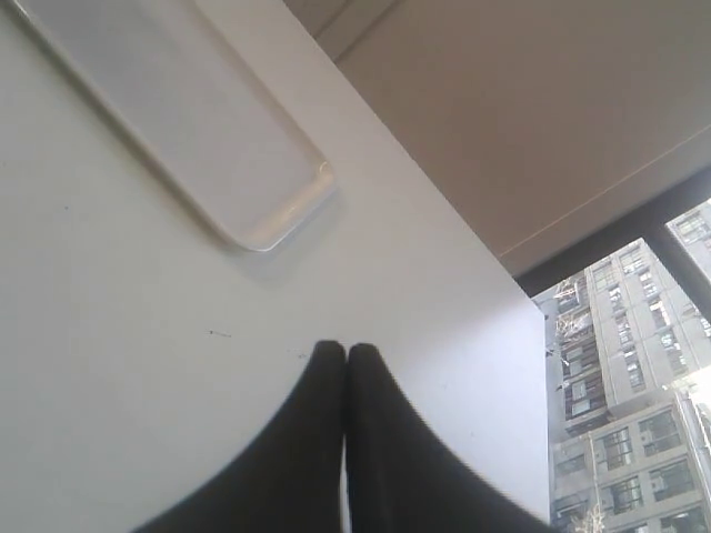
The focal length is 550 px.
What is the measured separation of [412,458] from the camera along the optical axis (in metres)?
0.076

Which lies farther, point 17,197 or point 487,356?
point 487,356

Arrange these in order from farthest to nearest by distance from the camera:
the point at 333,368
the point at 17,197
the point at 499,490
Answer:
the point at 499,490 → the point at 17,197 → the point at 333,368

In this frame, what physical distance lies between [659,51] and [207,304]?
0.702 metres

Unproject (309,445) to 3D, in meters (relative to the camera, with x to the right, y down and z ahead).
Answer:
(-0.006, 0.029, 0.079)

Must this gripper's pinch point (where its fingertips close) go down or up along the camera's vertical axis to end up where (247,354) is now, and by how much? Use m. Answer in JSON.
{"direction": "down", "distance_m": 0.034}

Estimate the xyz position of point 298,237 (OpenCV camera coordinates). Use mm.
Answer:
(-45, -5, 438)

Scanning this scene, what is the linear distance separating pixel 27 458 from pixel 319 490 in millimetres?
204

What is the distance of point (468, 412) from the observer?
46.2 cm

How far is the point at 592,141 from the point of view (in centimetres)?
80.9

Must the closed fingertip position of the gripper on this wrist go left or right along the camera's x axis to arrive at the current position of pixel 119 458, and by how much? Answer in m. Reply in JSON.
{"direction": "left", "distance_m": 0.103}

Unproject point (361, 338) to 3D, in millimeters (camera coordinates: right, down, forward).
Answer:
(6, 72, 419)

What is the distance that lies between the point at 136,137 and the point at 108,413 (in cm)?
19.2

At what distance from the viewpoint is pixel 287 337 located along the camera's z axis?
36.1cm

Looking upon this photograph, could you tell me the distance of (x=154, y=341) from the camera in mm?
288

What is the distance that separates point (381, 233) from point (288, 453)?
46.9 cm

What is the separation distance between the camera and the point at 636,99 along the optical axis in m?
0.766

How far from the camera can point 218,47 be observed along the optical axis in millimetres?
524

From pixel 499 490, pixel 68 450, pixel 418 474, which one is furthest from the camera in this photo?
pixel 499 490

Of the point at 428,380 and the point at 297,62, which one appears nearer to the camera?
the point at 428,380

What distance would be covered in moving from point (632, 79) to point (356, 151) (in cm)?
42.2

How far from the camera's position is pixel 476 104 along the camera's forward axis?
32.59 inches

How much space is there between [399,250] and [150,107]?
0.872ft

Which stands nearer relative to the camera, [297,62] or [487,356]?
[487,356]

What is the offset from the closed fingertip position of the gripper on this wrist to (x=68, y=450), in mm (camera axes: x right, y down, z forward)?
(-119, 54, 111)

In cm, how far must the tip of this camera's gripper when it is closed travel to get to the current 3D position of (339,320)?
29.3

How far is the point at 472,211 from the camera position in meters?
0.904
